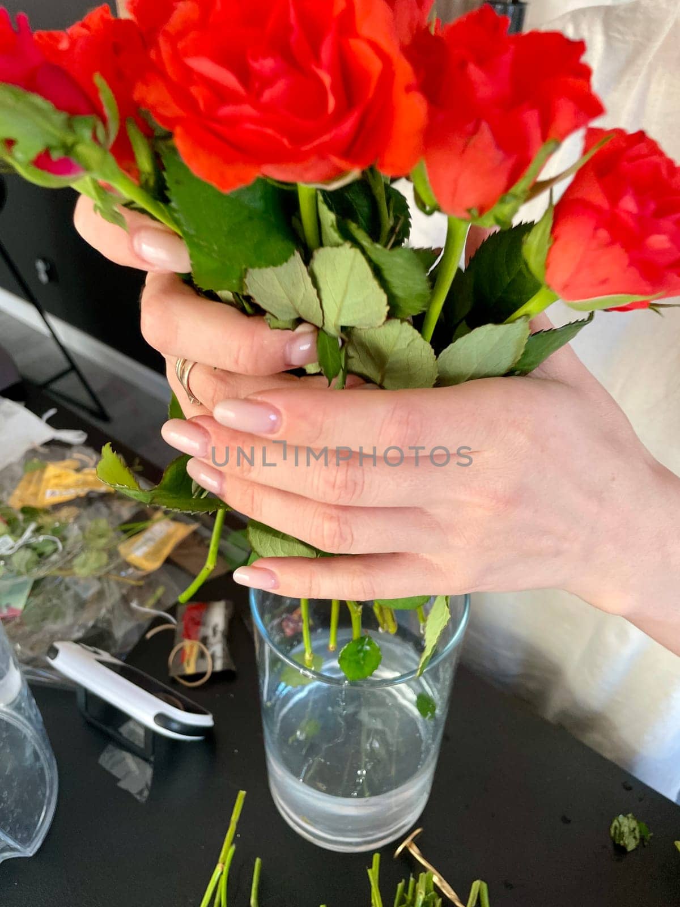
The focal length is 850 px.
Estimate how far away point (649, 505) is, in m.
0.33
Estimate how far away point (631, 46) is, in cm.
39.8
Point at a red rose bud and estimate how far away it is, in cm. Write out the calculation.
Location: (495, 105)
Edge pixels: (442, 208), (531, 33)
Apparent size = sqrt((531 - 442)^2 + (208 - 33)^2) = 196 px
Actual size ≈ 4.7 cm
Distance from the camera = focal length * actual size / apparent size = 850 * 4.7 / 196 = 20.4 cm
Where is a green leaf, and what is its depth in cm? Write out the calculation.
Location: (228, 225)
Edge pixels: (162, 158), (282, 263)
Apparent size = sqrt((282 - 162)^2 + (263 - 158)^2) = 159 px
Actual size ≈ 4.4 cm
Distance from the camera = focal length * actual size / apparent size = 850 * 4.4 / 159 = 23.5 cm
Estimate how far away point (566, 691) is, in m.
0.54
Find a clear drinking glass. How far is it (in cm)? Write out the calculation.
Location: (352, 723)
Edge pixels: (344, 609), (359, 850)
Apparent size = sqrt((359 - 344)^2 + (850 - 609)^2) = 241 px
Actual size ≈ 11.8 cm
Distance from the camera = focal length * actual size / apparent size = 850 * 11.8 / 241 = 41.6 cm
